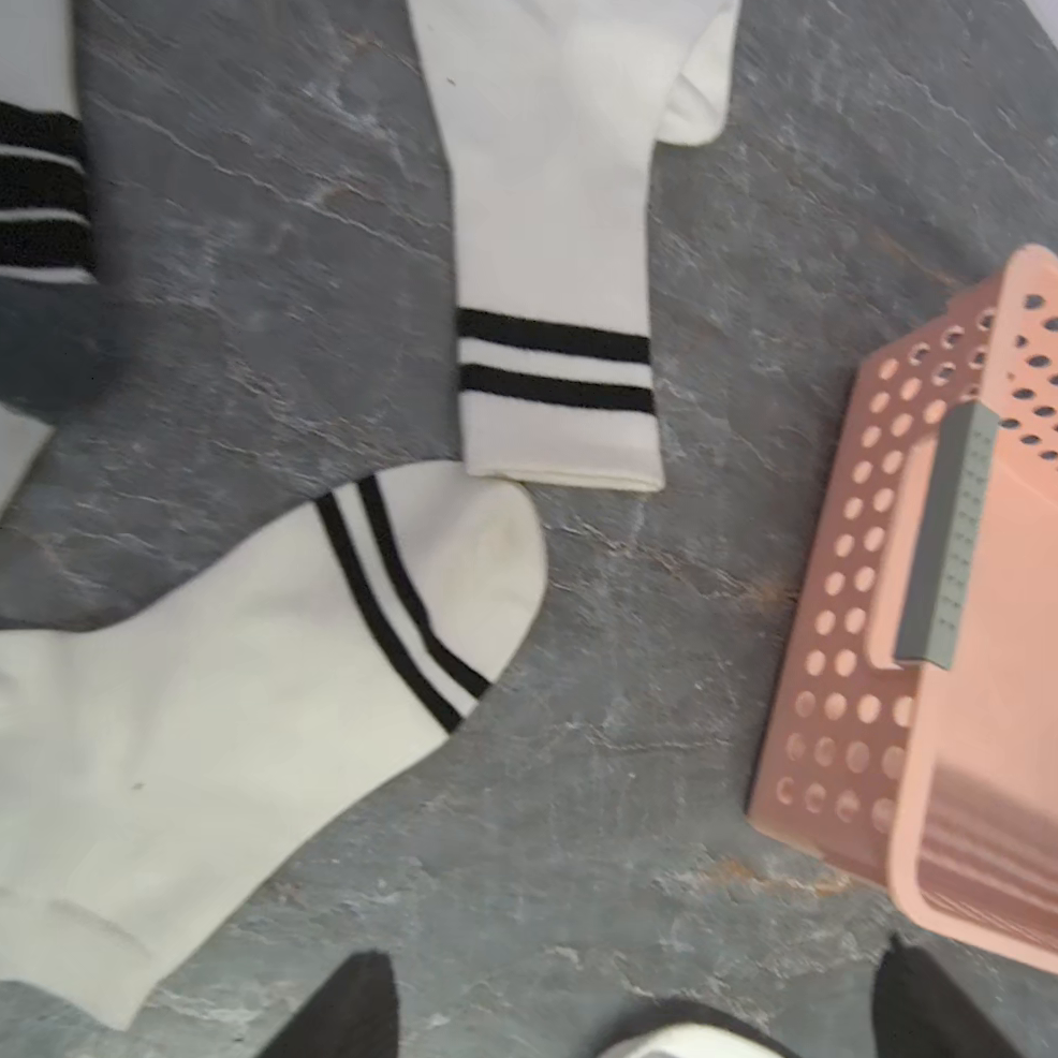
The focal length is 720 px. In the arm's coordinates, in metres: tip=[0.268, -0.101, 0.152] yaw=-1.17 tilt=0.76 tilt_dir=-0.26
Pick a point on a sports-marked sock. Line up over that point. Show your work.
Sports-marked sock: pixel (65, 792)
Where the gripper would land: (387, 814)
Gap right in the image ≈ -0.077 m
Gap up in the image ≈ 0.013 m
Image right, in the arm's axes = (cos(yaw), sin(yaw)) = (cos(-1.17), sin(-1.17)) = (0.390, -0.921)
Image up, in the arm's axes = (-sin(yaw), cos(yaw)) = (0.921, 0.390)
Move = gap right * image right + gap up * image up = -0.077 * (0.390, -0.921) + 0.013 * (0.921, 0.390) = (-0.018, 0.076) m
New position = tip + move = (0.268, -0.101) + (-0.018, 0.076) = (0.250, -0.025) m
Length of the move = sqrt((-0.018)^2 + 0.076^2) = 0.078 m
Lined up to begin with (within 0.02 m)? 0.078 >= 0.02, so no
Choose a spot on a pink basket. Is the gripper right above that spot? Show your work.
Pink basket: pixel (1038, 693)
Where the gripper would land: (387, 814)
Gap right in the image ≈ 0.311 m
Gap up in the image ≈ 0.028 m
Image right, in the arm's axes = (cos(yaw), sin(yaw)) = (cos(-1.17), sin(-1.17)) = (0.390, -0.921)
Image up, in the arm's axes = (-sin(yaw), cos(yaw)) = (0.921, 0.390)
Move = gap right * image right + gap up * image up = 0.311 * (0.390, -0.921) + 0.028 * (0.921, 0.390) = (0.147, -0.276) m
New position = tip + move = (0.268, -0.101) + (0.147, -0.276) = (0.415, -0.377) m
Length of the move = sqrt(0.147^2 + (-0.276)^2) = 0.313 m
Lined up (within 0.02 m)? 0.313 >= 0.02, so no
